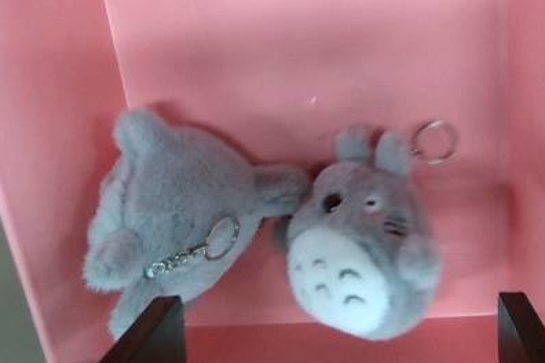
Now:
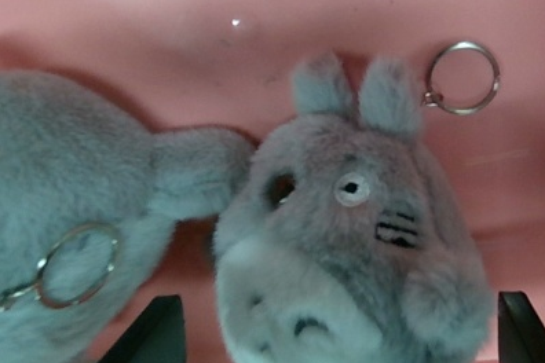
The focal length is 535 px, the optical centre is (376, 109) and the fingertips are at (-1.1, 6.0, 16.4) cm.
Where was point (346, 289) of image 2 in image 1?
[368, 254]
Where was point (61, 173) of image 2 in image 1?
[217, 188]
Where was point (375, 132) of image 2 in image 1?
[385, 173]
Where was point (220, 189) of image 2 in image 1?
[293, 200]
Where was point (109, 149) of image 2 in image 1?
[236, 175]
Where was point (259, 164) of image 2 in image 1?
[319, 187]
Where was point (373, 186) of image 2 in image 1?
[383, 202]
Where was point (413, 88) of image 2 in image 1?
[407, 149]
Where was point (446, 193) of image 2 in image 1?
[423, 207]
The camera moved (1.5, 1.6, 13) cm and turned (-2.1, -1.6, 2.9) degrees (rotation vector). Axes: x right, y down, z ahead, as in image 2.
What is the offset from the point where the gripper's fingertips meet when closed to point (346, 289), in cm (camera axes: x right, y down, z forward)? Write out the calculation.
Match in image 1: (368, 254)
Lens distortion: small
With the camera's turn undone = (368, 254) rotated by (2.1, 1.6, -2.9) degrees = (390, 233)
Parallax in y = 233 - 289 = -56 px
Pixels from centre = 233 - 109 = 124 px
Depth = (focal length * move down - pixels from centre * move ahead) / parallax = (535 * 1.6 - 124 * 13) / (-56) = (856 - 1612) / (-56) = -756 / (-56) = 13.5 cm
Right of the camera = (x - centre x) * depth / focal length = (346 - 376) * 13.5 / 535 = -0.8 cm
Down from the camera = (y - centre y) * depth / focal length = (289 - 109) * 13.5 / 535 = 4.5 cm
From the fingertips = (right, down, depth) - fingertips = (-0.8, 4.5, 13.5) - (-1.1, 6.0, 16.4) = (0.3, -1.5, -2.9) cm
Is that point where the fingertips would close? maybe
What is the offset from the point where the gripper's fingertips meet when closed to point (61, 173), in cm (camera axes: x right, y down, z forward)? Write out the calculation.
Match in image 1: (217, 188)
Lens distortion: small
With the camera's turn undone = (217, 188) rotated by (2.1, 1.6, -2.9) degrees = (238, 175)
Parallax in x = 238 - 61 = 177 px
Pixels from centre = 238 - 376 = -138 px
Depth = (focal length * move right - pixels from centre * move ahead) / parallax = (535 * 1.5 - (-138) * 13) / 177 = (802.5 - (-1794)) / 177 = 2596.5 / 177 = 14.7 cm
Right of the camera = (x - centre x) * depth / focal length = (61 - 376) * 14.7 / 535 = -8.7 cm
Down from the camera = (y - centre y) * depth / focal length = (173 - 109) * 14.7 / 535 = 1.8 cm
From the fingertips = (right, down, depth) - fingertips = (-8.7, 1.8, 14.7) - (-1.1, 6.0, 16.4) = (-7.6, -4.2, -1.7) cm
Is that point where the fingertips would close? no
